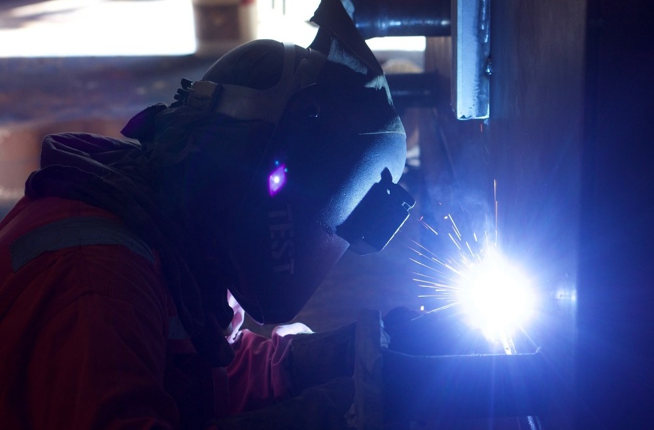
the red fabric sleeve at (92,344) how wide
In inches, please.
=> Approx. 7.8in.
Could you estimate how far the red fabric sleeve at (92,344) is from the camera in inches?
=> Approx. 40.1in.
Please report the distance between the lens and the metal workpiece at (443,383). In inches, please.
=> Approx. 42.5in.
